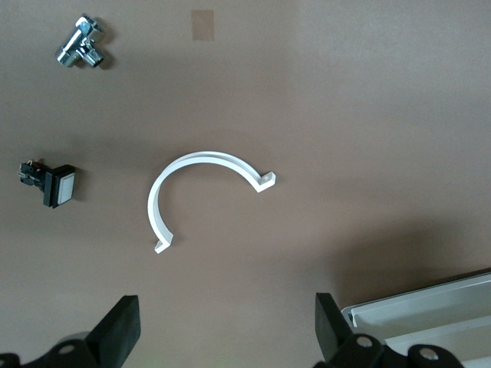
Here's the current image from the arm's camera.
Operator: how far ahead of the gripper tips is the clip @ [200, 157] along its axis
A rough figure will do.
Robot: Approximately 21 cm.
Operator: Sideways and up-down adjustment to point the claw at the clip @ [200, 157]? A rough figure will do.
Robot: Move 5 cm left and 8 cm up.
